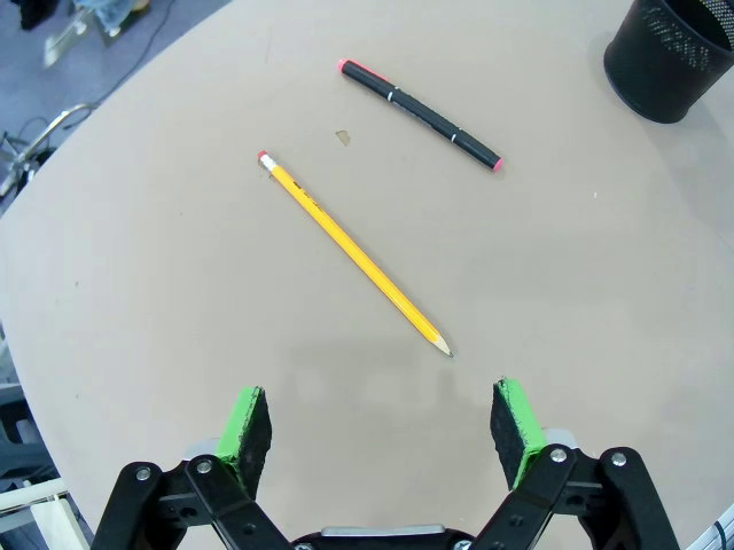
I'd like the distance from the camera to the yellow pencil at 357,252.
about 25.2 centimeters

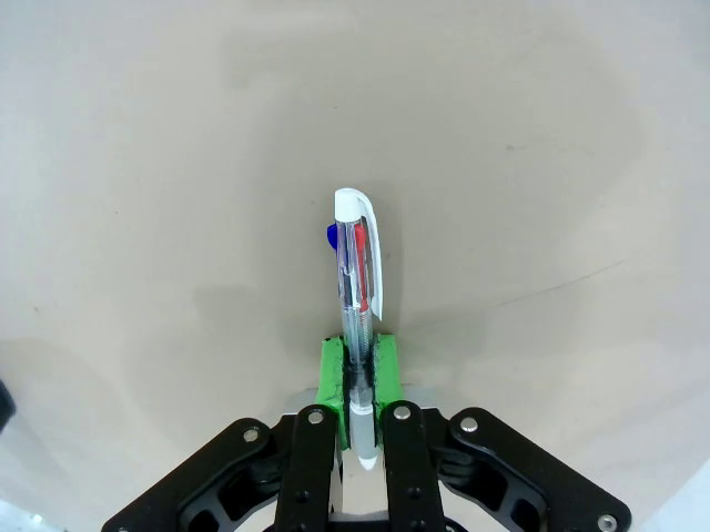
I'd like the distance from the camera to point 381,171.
about 11.6 centimeters

